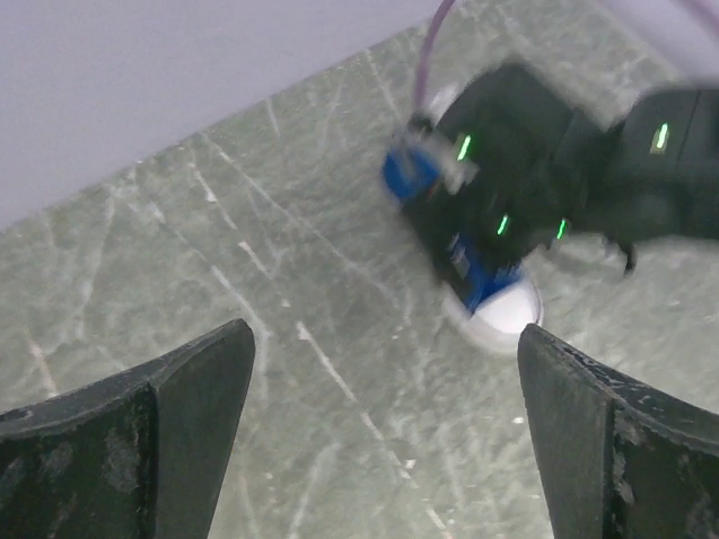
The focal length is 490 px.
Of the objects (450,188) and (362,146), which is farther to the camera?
(362,146)

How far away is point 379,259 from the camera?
1.739ft

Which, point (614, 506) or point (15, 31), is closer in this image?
point (614, 506)

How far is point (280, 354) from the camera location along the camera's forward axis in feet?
1.612

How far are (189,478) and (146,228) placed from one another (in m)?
0.493

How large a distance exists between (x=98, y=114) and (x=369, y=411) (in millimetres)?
404

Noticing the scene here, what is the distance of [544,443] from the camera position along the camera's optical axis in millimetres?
116

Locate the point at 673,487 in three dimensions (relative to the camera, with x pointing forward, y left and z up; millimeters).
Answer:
(60, -41, -29)

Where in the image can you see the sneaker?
[491, 303]

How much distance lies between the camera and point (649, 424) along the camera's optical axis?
7.0cm

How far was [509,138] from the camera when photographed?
0.927ft

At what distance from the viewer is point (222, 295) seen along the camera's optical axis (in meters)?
0.519

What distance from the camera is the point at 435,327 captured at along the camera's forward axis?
497mm

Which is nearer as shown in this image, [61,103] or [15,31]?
[15,31]

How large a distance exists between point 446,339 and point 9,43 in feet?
1.510

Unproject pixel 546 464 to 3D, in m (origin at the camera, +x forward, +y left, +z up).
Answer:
(0.115, -0.046, -0.048)

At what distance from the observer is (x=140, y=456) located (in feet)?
0.294

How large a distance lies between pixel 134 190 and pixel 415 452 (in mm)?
420
